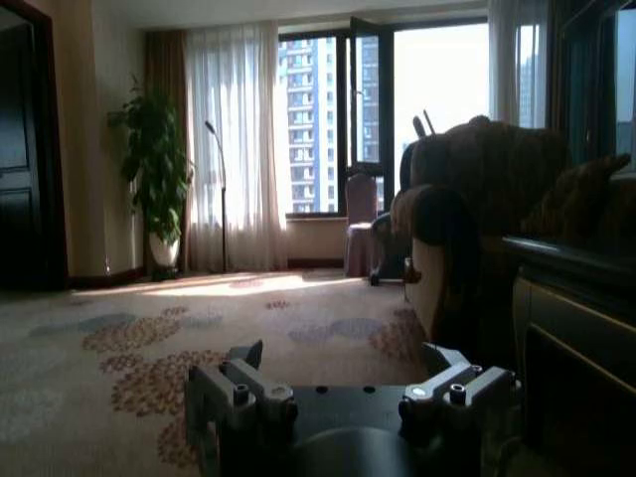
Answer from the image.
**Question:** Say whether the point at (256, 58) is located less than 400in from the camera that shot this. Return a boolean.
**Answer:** True

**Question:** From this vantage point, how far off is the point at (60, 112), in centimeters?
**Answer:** 334.1cm

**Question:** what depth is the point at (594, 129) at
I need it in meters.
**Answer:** 3.126m

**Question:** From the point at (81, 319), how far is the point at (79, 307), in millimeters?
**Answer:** 416mm

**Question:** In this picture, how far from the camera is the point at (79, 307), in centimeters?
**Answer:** 276.1cm

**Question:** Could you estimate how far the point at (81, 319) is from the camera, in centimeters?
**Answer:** 243.7cm

